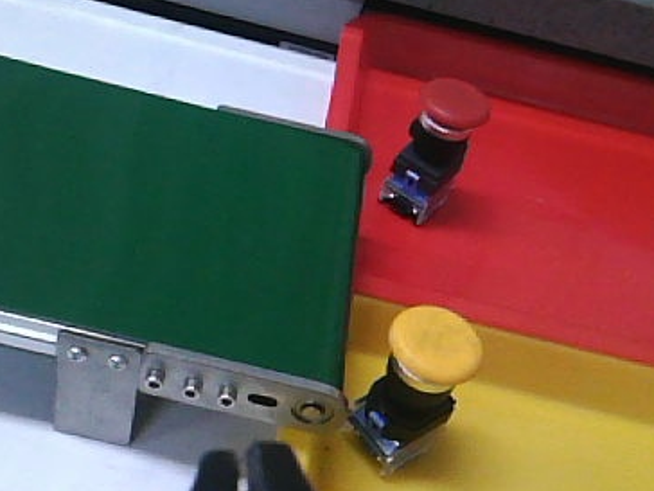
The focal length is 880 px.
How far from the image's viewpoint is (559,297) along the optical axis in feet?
1.629

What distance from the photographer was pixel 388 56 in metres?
0.606

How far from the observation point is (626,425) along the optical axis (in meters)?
0.445

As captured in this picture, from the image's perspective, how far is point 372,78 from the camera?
0.603m

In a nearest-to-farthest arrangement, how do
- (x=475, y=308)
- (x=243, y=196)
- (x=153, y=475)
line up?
(x=153, y=475) → (x=243, y=196) → (x=475, y=308)

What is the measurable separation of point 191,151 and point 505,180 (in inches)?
9.06

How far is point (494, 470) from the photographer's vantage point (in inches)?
16.15

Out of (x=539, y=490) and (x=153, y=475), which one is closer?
(x=153, y=475)

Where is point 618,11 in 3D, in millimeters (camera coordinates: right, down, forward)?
(174, -140, 560)

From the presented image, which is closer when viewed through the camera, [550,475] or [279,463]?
[279,463]

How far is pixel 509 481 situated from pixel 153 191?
0.677ft

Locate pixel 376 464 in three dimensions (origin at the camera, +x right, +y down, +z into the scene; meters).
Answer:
(0.022, 0.098, 0.398)

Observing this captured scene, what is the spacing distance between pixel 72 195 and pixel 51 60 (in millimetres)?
205

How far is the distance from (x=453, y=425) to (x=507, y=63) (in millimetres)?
277

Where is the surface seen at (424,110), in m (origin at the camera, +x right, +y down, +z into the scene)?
(0.050, -0.070, 0.470)

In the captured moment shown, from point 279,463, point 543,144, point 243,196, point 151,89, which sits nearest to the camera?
point 279,463

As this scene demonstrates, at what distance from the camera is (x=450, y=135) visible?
46.9 cm

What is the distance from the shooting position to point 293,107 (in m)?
0.567

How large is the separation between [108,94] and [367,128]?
194mm

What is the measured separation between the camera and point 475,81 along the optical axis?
612 mm

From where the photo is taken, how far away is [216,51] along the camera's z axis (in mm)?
590

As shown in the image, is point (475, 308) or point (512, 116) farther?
point (512, 116)

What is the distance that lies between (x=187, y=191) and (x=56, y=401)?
10.7 centimetres
